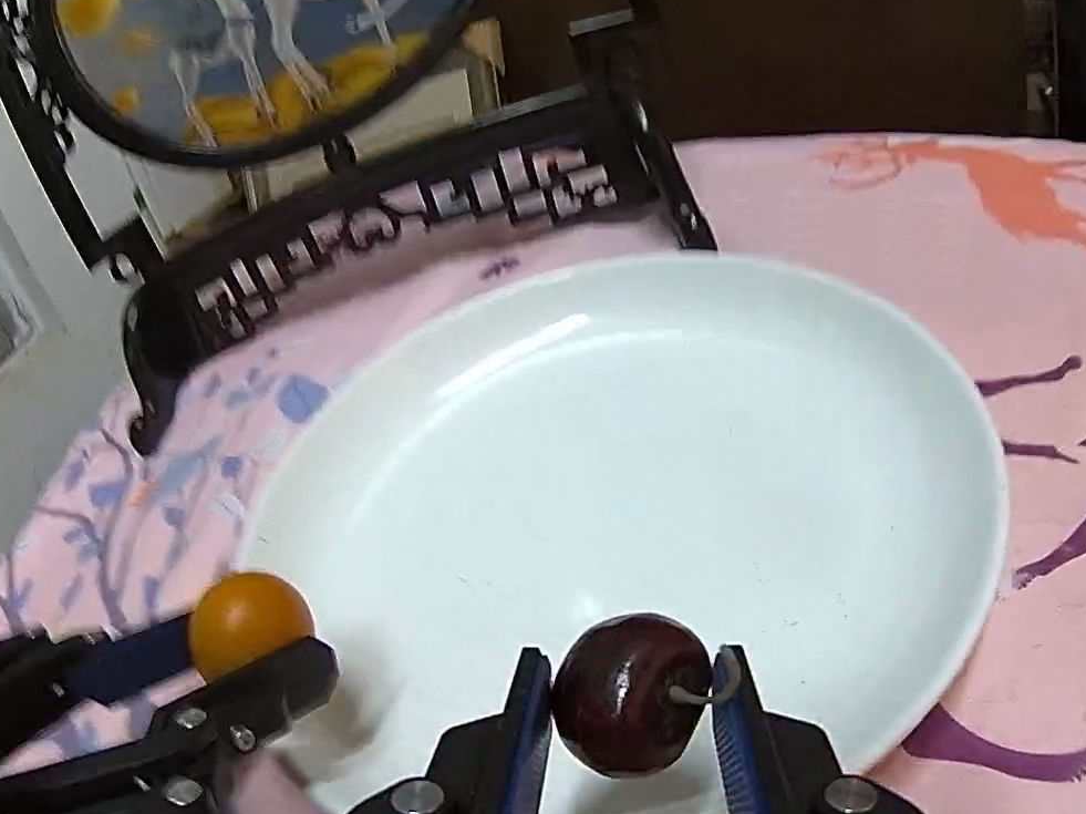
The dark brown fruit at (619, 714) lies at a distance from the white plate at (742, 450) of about 14.6 cm.
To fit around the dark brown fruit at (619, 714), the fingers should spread 2.6 cm.
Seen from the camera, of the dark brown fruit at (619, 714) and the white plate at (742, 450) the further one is the white plate.
